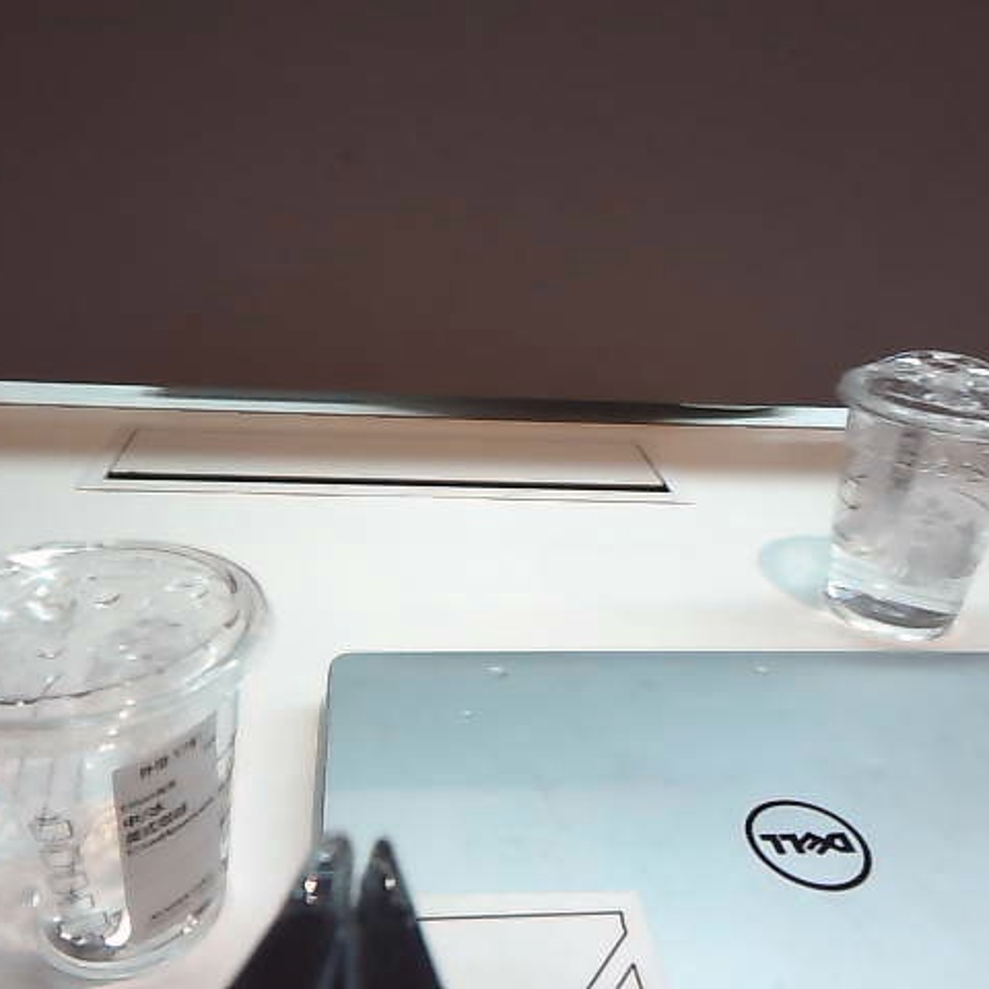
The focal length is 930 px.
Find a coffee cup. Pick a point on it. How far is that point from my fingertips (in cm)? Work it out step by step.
Where the fingertips would meet: pixel (358, 872), depth: about 9.5 cm
Coffee cup: pixel (87, 753), depth: about 22.6 cm
Forward = object depth - fingertip depth = 22.6 - 9.5 = 13.1 cm
Right of the fingertips: about -7.8 cm
Down from the fingertips: about 2.4 cm
Distance = sqrt(forward^2 + right^2 + down^2) = sqrt(13.1^2 + (-7.8)^2 + 2.4^2) = 15.4 cm
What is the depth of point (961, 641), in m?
0.481
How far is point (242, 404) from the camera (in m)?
0.728
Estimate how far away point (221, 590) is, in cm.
27.3
